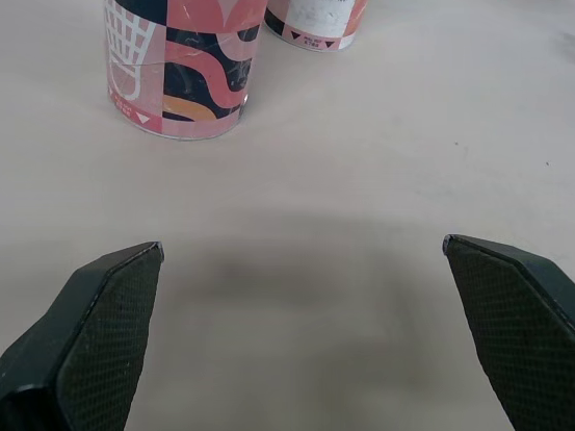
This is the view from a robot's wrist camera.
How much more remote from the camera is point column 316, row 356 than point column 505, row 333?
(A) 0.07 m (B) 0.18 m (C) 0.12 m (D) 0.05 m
D
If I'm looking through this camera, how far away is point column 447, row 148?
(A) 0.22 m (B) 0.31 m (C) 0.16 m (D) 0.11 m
A
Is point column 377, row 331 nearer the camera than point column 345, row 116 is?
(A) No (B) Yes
B
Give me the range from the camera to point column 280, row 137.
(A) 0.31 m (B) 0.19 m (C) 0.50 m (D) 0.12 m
B
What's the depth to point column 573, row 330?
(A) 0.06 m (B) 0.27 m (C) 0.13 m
A
